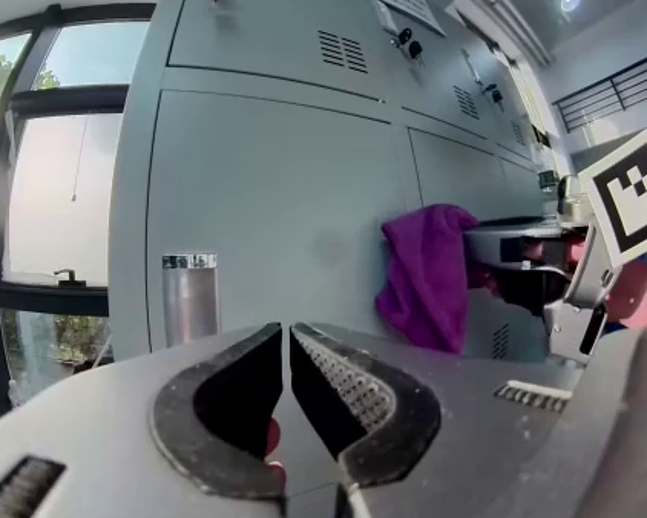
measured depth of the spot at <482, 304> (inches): 13.4
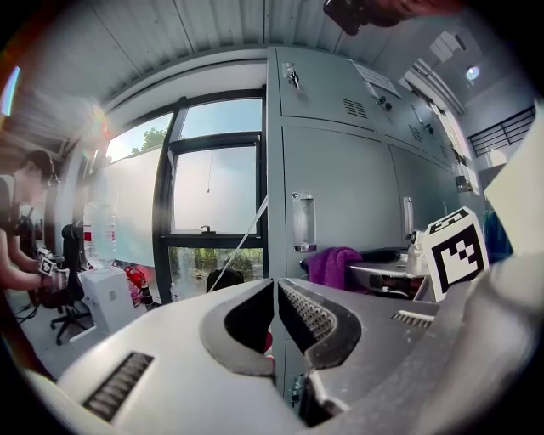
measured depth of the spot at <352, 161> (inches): 9.3
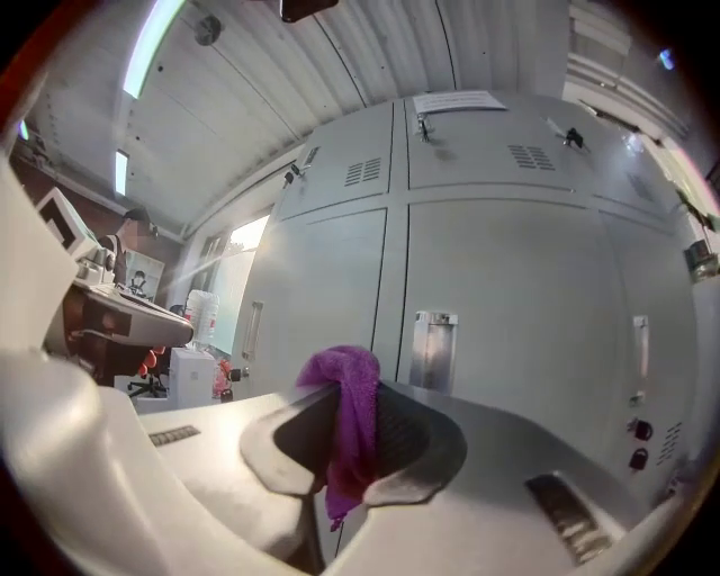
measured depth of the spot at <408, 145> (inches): 9.8
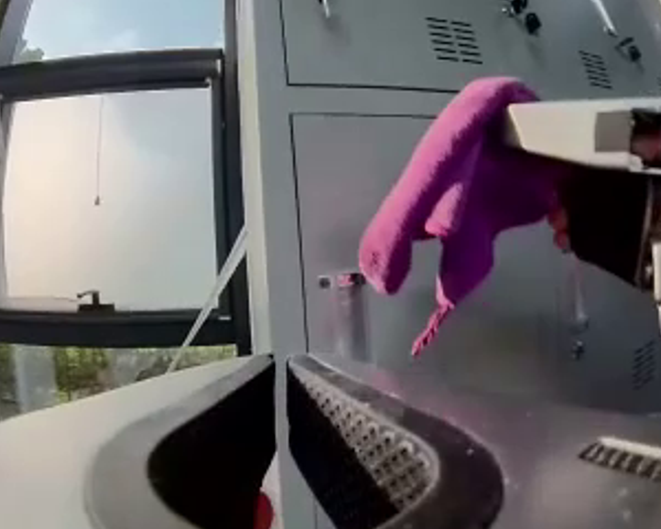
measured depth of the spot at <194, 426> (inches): 2.9
